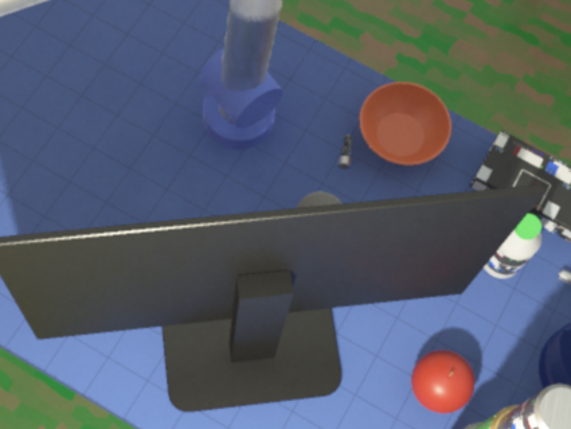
What is the depth value of the bowl at (405, 123) (metres)?
Answer: ~1.40 metres
Say the depth of the box at (564, 198). Use metres.
Answer: ~1.34 metres
What's the distance from my viewpoint to the can at (544, 424) (metres)?
Answer: ~0.89 metres
The point at (454, 86) or the point at (225, 370): which one is nearer the camera?
Answer: The point at (225, 370)
camera to the point at (438, 202) distance pls
Use metres.
Answer: ~0.90 metres
Determine whether the point at (567, 203) is located at a distance greater than 2 metres from the camera. True or false?
Answer: False
